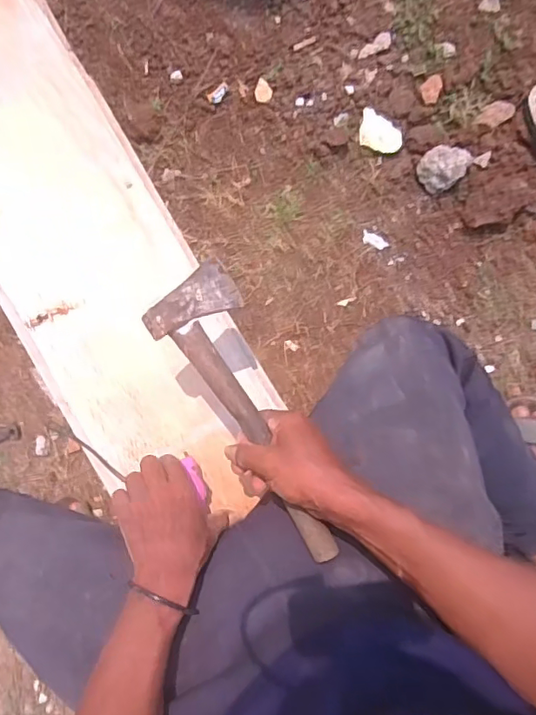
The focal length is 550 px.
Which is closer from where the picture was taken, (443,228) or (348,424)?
(348,424)

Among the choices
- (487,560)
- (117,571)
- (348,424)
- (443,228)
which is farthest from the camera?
(443,228)

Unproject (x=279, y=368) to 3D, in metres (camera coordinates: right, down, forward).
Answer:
(0.012, 0.027, 0.971)

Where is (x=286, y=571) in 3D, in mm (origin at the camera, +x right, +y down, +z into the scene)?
(15, 202, 500)

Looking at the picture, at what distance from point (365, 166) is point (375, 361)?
46.5 cm

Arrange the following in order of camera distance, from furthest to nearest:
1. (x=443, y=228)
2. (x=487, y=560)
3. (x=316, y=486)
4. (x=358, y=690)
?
(x=443, y=228) > (x=316, y=486) > (x=487, y=560) > (x=358, y=690)

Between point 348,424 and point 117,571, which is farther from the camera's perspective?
point 348,424

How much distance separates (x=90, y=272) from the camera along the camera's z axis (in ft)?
2.062

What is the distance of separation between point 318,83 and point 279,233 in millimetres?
251

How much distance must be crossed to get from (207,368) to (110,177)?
0.976ft

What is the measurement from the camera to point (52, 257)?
2.050 feet

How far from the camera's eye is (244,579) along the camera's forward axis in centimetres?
49.5

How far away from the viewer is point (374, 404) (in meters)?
0.605

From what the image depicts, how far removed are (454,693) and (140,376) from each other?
422mm

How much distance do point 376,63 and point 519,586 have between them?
0.883m

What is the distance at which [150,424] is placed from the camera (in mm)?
607

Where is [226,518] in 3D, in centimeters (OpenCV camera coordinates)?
(-4.5, 17.0, 55.7)

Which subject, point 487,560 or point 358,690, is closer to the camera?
point 358,690

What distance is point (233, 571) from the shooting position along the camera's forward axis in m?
0.500

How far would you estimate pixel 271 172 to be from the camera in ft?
3.306

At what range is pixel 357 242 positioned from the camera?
3.242ft

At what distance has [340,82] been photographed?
1.021 metres

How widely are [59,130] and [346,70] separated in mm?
554
